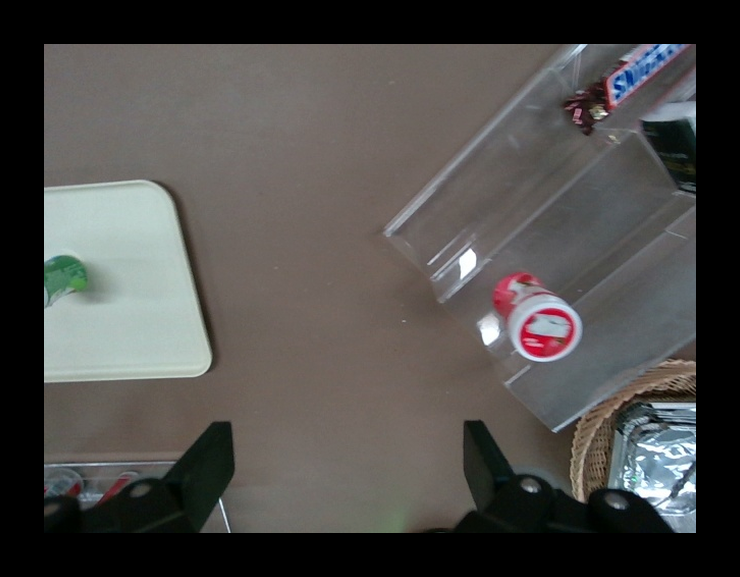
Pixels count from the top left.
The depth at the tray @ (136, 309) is 523 mm.
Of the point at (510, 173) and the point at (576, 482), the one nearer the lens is the point at (510, 173).
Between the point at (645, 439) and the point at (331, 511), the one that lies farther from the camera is the point at (331, 511).
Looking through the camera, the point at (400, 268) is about 484 mm away.
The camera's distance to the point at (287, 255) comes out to 487 mm.
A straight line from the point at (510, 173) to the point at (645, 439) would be 340 mm long.
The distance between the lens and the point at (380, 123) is 429 mm.
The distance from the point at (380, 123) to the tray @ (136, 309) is 399 mm.
